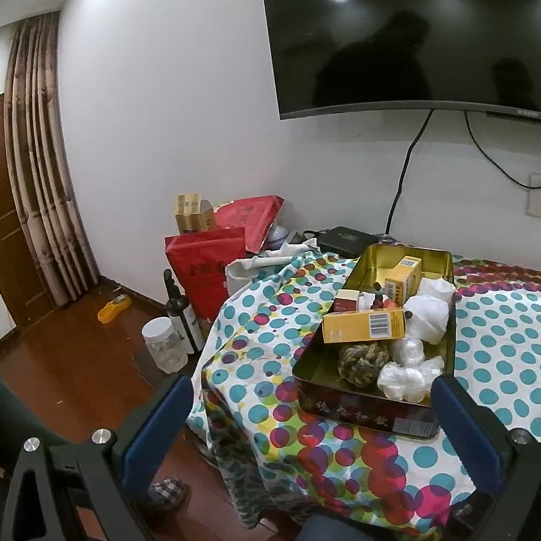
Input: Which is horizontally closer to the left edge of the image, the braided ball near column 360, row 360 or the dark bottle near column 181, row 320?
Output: The dark bottle.
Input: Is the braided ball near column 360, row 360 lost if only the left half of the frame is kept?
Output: Yes.
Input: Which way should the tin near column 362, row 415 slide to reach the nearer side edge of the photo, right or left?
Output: Right.
